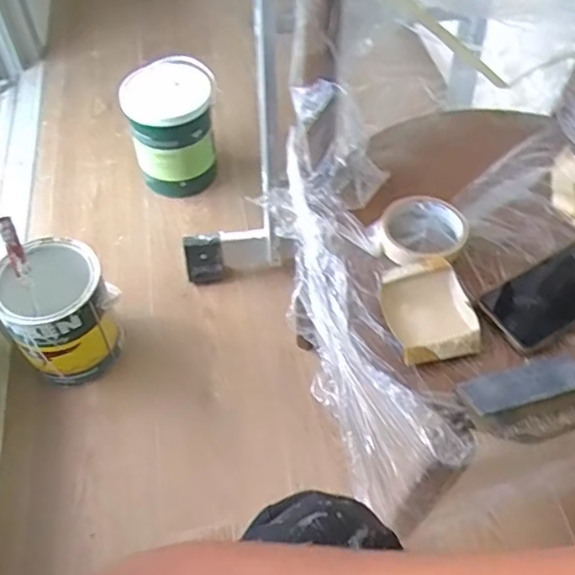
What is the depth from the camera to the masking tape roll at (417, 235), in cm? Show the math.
Edges: (377, 229), (468, 229)
True span parallel to the image plane ≈ 9.9 cm
Apparent span = 468 - 377 = 91 px
Focal length ≈ 590 px
Distance = focal length · true span / apparent span = 590 · 9.9 / 91 = 64.2 cm
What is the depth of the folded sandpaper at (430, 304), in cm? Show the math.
Edges: (415, 262), (443, 360)
True span parallel to the image plane ≈ 10.1 cm
Apparent span = √((443 - 415)² + (360 - 262)²) = 102 px
Distance = focal length · true span / apparent span = 590 · 10.1 / 102 = 58.4 cm
